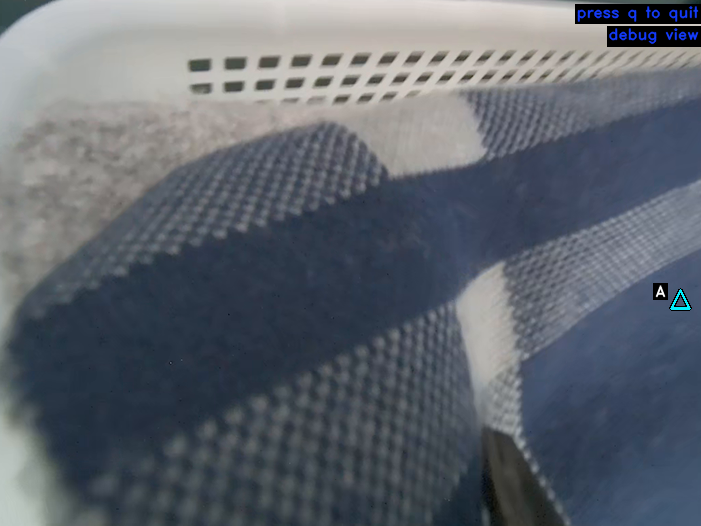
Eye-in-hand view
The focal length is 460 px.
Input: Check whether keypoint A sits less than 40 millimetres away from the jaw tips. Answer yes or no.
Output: no
